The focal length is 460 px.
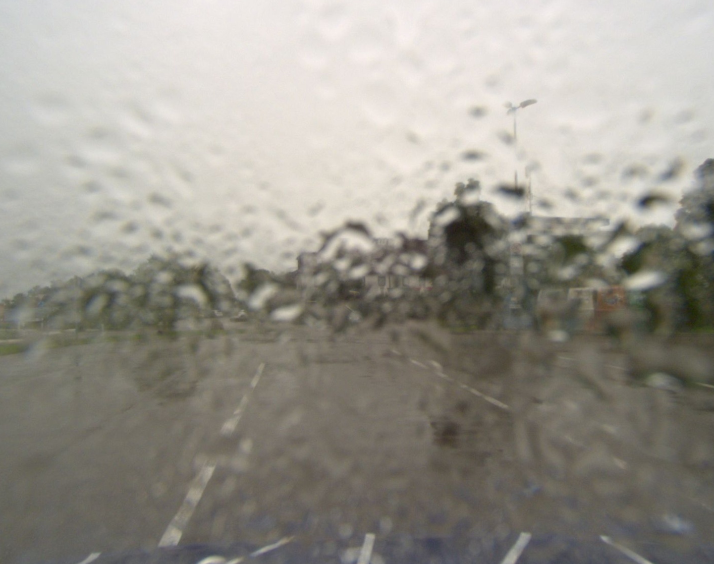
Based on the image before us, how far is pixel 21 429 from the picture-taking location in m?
6.25

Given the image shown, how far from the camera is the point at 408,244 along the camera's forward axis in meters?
75.0

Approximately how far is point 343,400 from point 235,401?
183cm

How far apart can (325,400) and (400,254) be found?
65.2 m

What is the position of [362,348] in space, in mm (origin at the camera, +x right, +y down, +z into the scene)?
(198, 2283, 15390)

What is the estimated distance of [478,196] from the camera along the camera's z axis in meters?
24.5

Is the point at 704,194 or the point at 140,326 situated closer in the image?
the point at 704,194

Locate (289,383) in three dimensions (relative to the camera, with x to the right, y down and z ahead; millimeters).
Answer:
(-1352, 2066, 9219)

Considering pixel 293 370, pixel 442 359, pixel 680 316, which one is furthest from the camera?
pixel 680 316

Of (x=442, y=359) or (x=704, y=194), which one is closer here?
(x=442, y=359)

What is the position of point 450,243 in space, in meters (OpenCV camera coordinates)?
(4.78, -1.90, 23.37)

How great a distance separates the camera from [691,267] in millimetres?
19128

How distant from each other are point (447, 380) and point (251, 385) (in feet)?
13.0

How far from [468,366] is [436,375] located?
1.50 metres

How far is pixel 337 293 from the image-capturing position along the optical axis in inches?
2039

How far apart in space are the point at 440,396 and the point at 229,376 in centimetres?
518

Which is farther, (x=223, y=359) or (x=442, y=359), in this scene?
(x=223, y=359)

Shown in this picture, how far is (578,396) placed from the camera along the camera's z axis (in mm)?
7293

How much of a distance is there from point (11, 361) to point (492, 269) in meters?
19.6

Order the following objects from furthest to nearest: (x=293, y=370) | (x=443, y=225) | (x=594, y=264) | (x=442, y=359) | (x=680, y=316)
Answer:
(x=594, y=264)
(x=443, y=225)
(x=680, y=316)
(x=442, y=359)
(x=293, y=370)

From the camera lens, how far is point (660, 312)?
15423 mm

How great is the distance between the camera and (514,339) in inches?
675

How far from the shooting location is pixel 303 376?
1032 centimetres
